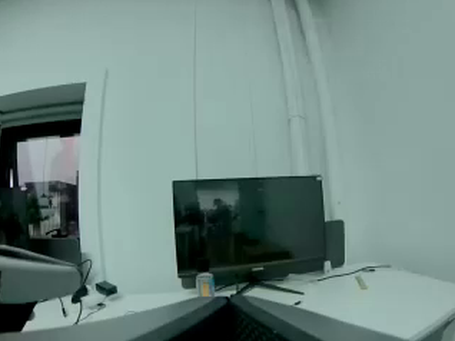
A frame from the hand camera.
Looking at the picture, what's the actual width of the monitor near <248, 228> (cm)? 36.3 centimetres
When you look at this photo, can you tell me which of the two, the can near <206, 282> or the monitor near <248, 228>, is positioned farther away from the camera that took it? the monitor
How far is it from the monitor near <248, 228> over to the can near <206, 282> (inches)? 10.6 inches
